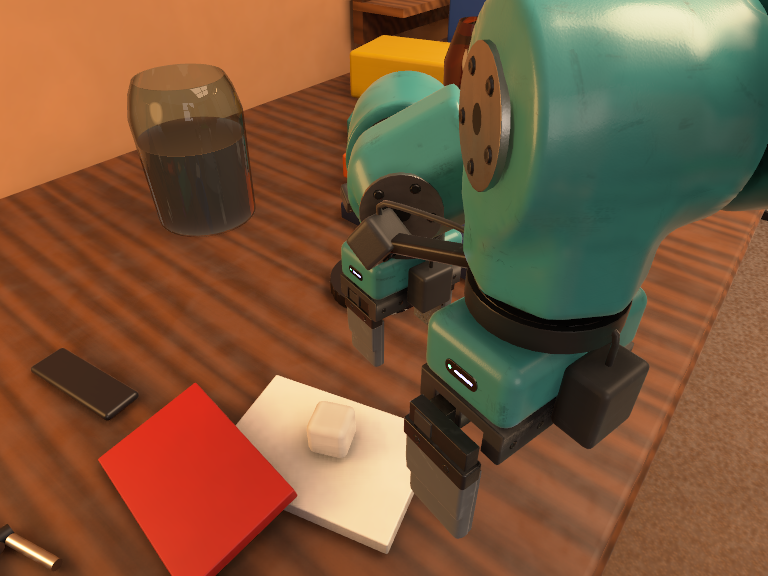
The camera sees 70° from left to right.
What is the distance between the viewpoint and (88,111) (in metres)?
1.25

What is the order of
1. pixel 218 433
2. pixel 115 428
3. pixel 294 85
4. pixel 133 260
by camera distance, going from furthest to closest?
pixel 294 85
pixel 133 260
pixel 115 428
pixel 218 433

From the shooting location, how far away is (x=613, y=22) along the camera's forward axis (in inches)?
5.97

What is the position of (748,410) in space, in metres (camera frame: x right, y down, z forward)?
(1.110, 0.373, 1.676)

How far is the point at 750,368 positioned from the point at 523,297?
6.566 feet

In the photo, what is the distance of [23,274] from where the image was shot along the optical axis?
91.0cm

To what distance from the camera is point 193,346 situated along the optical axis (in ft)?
2.54

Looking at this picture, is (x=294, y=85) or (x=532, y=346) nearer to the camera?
(x=532, y=346)

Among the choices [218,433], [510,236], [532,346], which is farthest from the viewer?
[218,433]

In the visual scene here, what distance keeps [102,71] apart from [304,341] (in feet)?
2.95

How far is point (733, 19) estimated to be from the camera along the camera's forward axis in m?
0.16

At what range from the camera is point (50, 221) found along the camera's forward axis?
104.6 centimetres

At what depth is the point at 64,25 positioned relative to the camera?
1148 mm

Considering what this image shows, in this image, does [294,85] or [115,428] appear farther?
[294,85]

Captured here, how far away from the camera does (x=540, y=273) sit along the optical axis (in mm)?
195

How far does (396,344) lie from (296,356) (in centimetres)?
14.0

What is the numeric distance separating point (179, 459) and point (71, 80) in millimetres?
993

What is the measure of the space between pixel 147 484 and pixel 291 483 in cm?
15.1

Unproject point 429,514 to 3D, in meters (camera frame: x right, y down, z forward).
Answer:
(0.047, 0.236, 0.573)

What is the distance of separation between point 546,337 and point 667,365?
2.051 feet

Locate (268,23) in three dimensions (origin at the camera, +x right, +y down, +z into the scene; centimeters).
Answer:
(-32.6, -74.7, 155.3)

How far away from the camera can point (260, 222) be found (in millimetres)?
1043

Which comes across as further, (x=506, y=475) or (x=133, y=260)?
(x=133, y=260)
